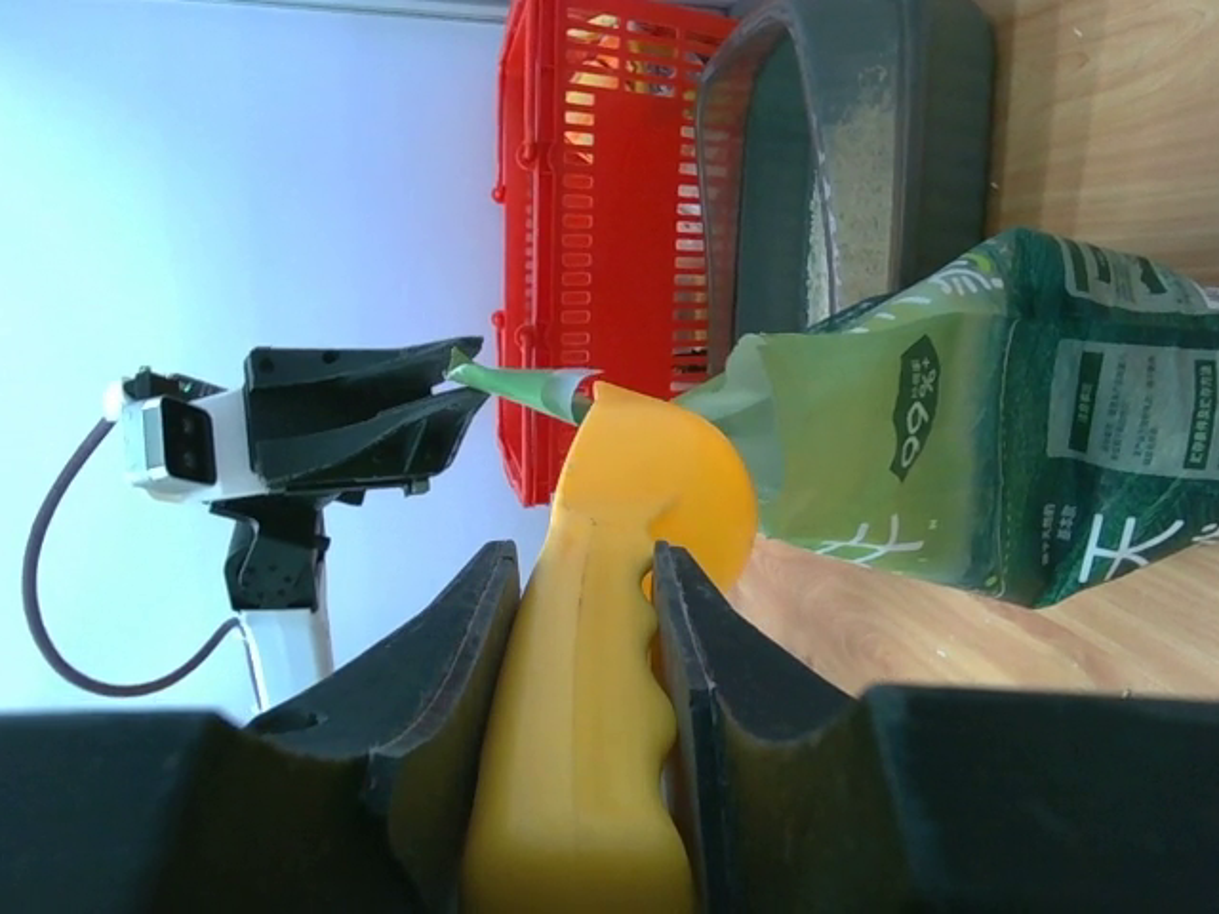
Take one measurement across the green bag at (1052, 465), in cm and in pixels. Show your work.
True span ≈ 13.0 cm
Edges: (977, 248), (1093, 583)
Apparent span = √((1093 - 977)² + (583 - 248)²) = 355 px
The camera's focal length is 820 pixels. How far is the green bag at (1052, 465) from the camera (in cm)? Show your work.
Depth = focal length · true span / apparent span = 820 · 13.0 / 355 = 30.0 cm
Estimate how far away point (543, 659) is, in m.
0.103
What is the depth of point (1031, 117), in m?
0.439
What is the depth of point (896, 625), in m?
0.574
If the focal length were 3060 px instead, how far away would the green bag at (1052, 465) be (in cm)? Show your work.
Depth = focal length · true span / apparent span = 3060 · 13.0 / 355 = 112.1 cm
